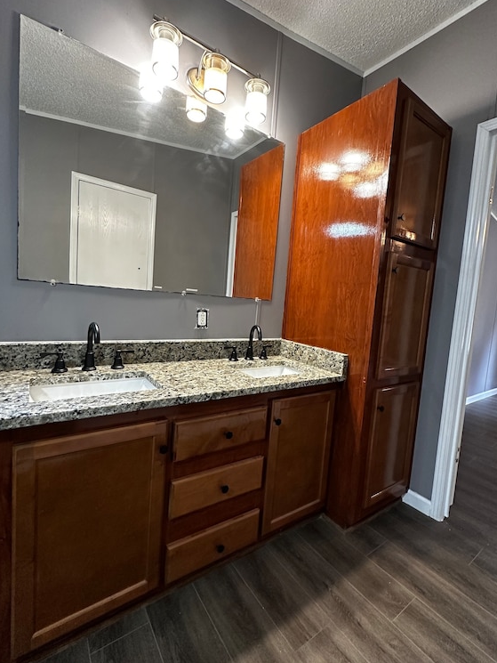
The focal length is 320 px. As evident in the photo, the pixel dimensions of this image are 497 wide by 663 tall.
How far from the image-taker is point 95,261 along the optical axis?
1488 millimetres

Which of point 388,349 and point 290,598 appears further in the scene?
point 388,349

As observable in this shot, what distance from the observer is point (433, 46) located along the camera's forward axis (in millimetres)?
1850

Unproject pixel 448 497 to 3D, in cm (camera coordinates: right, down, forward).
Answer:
(121, 100, 191)

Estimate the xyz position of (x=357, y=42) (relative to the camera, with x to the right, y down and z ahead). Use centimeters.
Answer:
(69, -183, 196)

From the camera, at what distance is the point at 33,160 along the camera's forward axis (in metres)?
1.32

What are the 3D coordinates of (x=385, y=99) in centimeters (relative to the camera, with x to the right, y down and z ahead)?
(66, -113, 150)

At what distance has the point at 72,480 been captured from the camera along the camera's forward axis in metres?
1.04

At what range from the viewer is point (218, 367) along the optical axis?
172 cm

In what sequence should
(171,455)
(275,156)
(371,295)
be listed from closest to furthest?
(171,455) < (371,295) < (275,156)

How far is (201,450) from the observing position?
1297 millimetres

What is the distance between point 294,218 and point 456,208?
36.7 inches

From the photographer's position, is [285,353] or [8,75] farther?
[285,353]

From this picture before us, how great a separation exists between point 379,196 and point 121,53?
1.39 m

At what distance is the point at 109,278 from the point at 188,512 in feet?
3.64

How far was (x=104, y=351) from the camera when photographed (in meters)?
1.53

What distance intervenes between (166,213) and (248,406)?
1072mm

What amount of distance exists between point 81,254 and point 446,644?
2182mm

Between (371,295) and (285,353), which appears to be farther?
(285,353)

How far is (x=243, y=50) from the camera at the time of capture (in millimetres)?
1750

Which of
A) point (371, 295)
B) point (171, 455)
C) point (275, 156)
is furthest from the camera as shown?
point (275, 156)

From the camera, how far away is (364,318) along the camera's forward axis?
1620 millimetres

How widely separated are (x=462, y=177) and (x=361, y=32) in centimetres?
109
